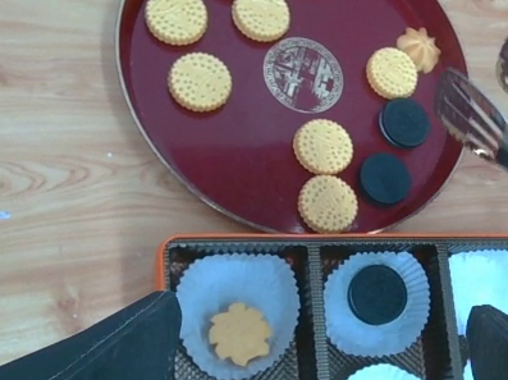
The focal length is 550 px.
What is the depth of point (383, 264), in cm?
43.5
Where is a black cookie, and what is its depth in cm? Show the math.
Pixel: (375, 289)
Opposite edges: (377, 265), (377, 324)
Span in pixels = 324 - 265 = 59 px
Physical span ≈ 4.6 cm
Distance = focal length · physical span / span in pixels = 550 · 4.6 / 59 = 42.9 cm
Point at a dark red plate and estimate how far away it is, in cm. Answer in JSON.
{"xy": [300, 74], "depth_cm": 46.8}
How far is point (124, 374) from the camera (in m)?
0.111
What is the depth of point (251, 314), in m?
0.394
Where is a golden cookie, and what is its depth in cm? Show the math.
Pixel: (175, 12)
Opposite edges: (145, 16), (206, 16)
Span in pixels = 206 - 145 = 61 px
Physical span ≈ 4.7 cm
Distance = focal length · physical span / span in pixels = 550 · 4.7 / 61 = 42.4 cm
